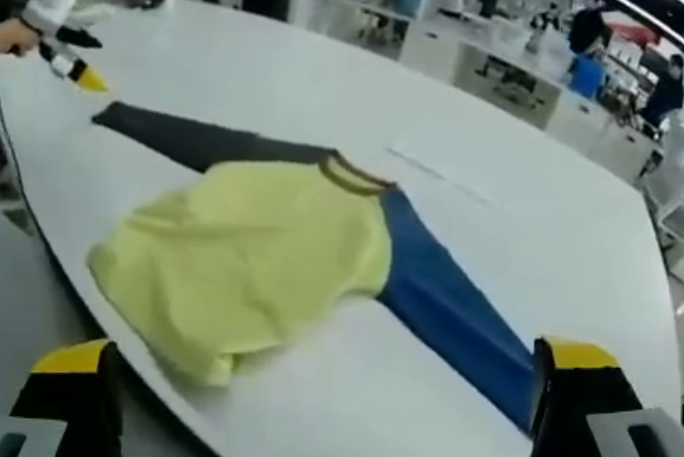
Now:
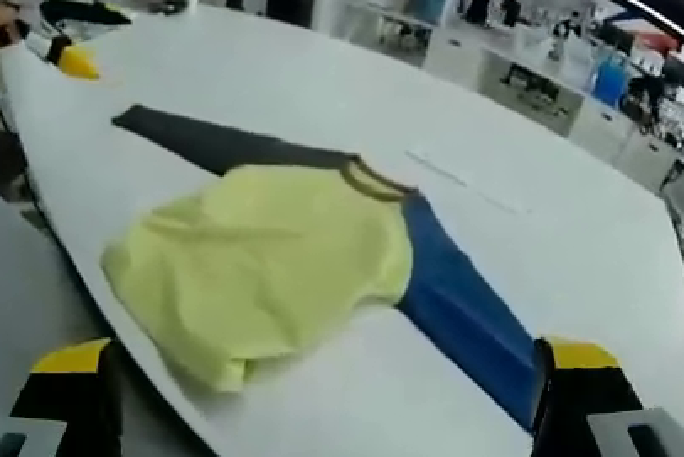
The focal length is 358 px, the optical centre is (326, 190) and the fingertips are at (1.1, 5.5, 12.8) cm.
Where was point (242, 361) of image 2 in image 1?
[230, 356]
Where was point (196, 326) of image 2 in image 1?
[184, 323]
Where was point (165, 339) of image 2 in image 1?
[155, 337]
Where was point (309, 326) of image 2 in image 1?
[294, 321]
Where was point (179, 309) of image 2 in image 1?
[167, 307]
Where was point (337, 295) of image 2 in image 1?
[320, 290]
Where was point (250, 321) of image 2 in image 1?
[238, 318]
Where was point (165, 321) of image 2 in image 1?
[154, 319]
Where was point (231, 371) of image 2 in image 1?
[220, 366]
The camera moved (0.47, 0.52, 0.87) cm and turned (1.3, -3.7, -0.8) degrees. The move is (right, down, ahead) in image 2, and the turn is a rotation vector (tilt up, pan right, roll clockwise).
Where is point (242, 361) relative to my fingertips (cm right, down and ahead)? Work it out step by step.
Match in image 1: (230, 356)
Lens distortion: too large to triangulate
Depth ≈ 27.8 cm
Right of the camera ≈ -7.2 cm
Down from the camera ≈ 14.8 cm
Offset = (right, down, depth) - fingertips = (-7.2, 14.8, 27.8) - (1.1, 5.5, 12.8) = (-8.3, 9.3, 15.0) cm
Would the fingertips close on that exact spot? no
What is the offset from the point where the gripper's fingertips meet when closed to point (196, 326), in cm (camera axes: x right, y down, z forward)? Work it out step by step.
Match in image 1: (184, 323)
Lens distortion: too large to triangulate
Depth ≈ 29.9 cm
Right of the camera ≈ -12.0 cm
Down from the camera ≈ 12.6 cm
Offset = (right, down, depth) - fingertips = (-12.0, 12.6, 29.9) - (1.1, 5.5, 12.8) = (-13.1, 7.1, 17.1) cm
Would the fingertips close on that exact spot? no
